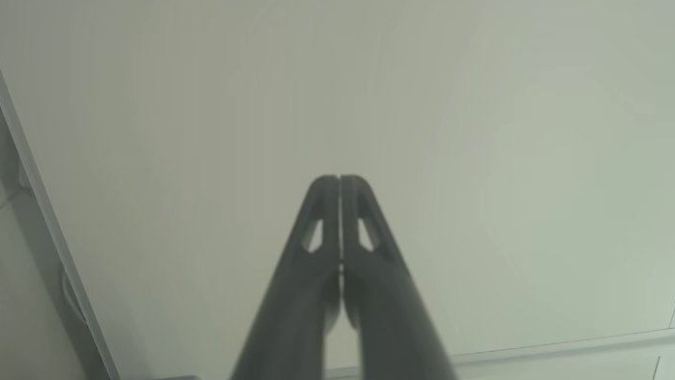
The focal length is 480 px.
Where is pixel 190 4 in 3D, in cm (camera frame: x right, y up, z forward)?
(-20.0, 25.1, 62.4)

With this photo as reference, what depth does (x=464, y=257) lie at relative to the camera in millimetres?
868

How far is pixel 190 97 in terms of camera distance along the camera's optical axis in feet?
2.286

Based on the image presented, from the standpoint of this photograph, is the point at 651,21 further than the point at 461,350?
No

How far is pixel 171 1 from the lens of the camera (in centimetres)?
62.1

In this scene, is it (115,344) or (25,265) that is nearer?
(25,265)

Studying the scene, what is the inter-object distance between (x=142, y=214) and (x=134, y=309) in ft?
0.712

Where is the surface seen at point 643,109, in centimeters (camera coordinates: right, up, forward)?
(47.6, 12.3, 71.8)

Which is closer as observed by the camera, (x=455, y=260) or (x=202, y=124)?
(x=202, y=124)

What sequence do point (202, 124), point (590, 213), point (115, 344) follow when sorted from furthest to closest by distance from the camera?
point (115, 344), point (590, 213), point (202, 124)

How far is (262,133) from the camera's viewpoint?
731 millimetres

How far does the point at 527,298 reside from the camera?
0.922 m

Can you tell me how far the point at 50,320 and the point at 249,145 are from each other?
1.660 feet

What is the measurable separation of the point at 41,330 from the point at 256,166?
0.484 metres

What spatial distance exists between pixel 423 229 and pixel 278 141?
29.2cm

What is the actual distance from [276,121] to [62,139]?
33.1cm

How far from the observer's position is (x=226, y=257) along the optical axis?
0.858 metres

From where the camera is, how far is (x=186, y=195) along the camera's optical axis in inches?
31.00

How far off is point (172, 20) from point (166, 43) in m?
0.034

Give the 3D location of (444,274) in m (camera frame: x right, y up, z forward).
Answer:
(0.193, -0.151, 0.888)

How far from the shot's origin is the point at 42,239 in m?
0.872

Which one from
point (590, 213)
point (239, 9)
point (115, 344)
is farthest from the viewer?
point (115, 344)

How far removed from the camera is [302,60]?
2.198 ft
